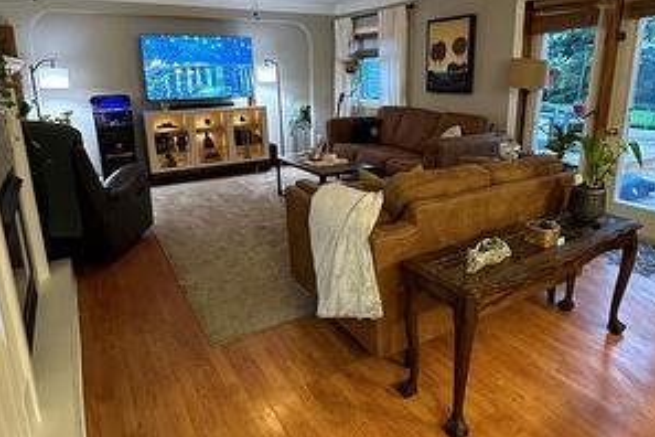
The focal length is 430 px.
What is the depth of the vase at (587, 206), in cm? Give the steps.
Edge pixels: (584, 181), (584, 225)
Physical size ≈ 23.0 cm
Apparent size = 225 - 181 = 44 px
Distance = focal length * physical size / apparent size = 430 * 23.0 / 44 = 224.8 cm
